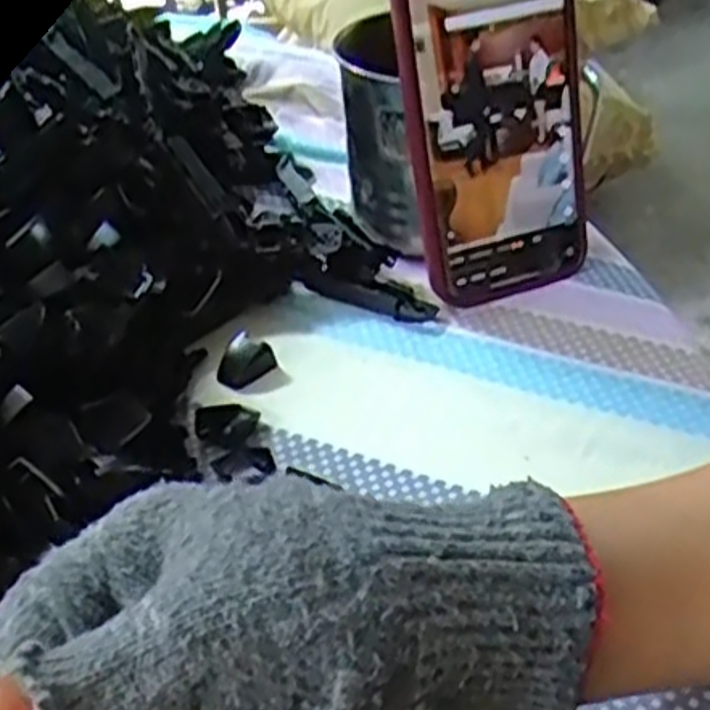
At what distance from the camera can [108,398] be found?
1.171 feet

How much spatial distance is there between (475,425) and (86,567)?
0.666 ft

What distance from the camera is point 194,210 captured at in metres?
0.452

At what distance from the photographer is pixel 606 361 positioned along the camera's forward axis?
403 millimetres

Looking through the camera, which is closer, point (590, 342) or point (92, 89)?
point (590, 342)

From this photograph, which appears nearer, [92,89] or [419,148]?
[419,148]

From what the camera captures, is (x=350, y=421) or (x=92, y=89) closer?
(x=350, y=421)

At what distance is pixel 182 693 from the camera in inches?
6.92

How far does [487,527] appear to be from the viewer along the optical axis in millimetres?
210

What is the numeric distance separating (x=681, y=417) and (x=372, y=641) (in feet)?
0.751

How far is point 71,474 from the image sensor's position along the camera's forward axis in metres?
0.326

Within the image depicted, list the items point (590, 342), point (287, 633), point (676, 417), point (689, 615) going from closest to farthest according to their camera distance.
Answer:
point (287, 633)
point (689, 615)
point (676, 417)
point (590, 342)

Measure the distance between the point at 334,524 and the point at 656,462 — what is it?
199 millimetres

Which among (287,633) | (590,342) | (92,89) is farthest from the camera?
(92,89)

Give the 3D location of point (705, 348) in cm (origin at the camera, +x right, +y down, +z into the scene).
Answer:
(62.1, -1.2, 171.3)

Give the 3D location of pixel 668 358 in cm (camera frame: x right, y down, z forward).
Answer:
(13.0, 0.1, 40.2)

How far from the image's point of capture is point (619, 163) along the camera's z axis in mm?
1944

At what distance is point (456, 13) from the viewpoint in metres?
0.403

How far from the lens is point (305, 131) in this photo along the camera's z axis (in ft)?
1.994

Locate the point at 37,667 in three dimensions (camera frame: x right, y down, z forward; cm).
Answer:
(-5.7, 5.6, 17.6)

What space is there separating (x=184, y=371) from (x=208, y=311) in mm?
35

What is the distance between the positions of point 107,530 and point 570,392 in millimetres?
227
